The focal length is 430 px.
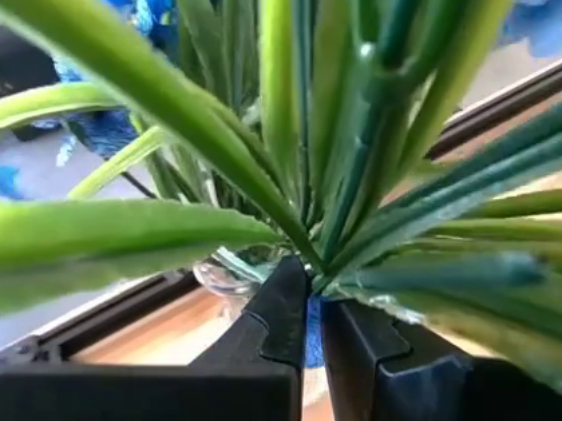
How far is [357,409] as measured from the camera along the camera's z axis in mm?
70

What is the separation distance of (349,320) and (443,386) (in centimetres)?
3.0

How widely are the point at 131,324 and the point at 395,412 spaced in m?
0.354

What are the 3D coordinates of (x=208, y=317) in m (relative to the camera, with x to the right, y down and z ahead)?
(-0.061, 0.089, 0.362)

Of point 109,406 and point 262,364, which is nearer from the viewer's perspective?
point 109,406

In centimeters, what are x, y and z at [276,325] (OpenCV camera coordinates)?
(-0.1, 1.9, 7.0)

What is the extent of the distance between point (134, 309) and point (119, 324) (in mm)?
17

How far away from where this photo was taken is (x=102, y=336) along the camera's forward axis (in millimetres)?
366

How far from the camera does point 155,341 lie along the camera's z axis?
0.354 metres

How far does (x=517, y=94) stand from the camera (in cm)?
48.3

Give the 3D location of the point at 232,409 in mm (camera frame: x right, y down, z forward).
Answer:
(-4, 16, 35)

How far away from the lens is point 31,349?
1.153ft

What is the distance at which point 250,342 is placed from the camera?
0.064m

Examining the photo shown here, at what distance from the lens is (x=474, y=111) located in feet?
1.545

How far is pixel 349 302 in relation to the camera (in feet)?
0.261

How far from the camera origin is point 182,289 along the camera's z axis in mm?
386

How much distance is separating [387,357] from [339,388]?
2.3cm

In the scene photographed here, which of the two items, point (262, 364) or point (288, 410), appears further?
point (262, 364)

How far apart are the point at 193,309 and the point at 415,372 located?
0.336 m
